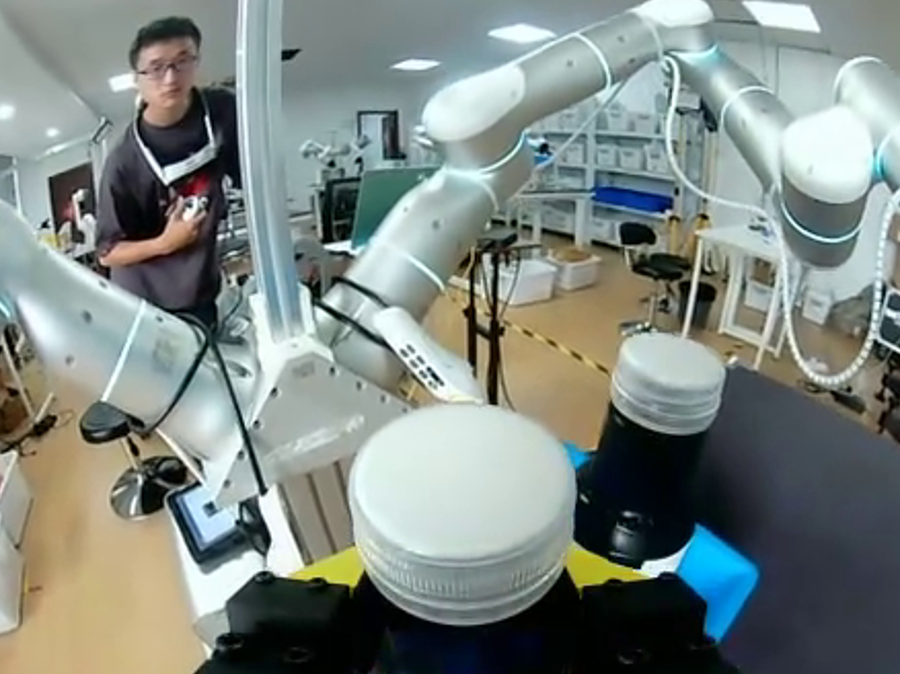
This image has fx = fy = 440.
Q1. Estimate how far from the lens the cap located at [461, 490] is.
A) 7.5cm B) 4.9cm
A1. A

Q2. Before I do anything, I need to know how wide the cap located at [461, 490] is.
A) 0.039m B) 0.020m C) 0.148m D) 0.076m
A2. A

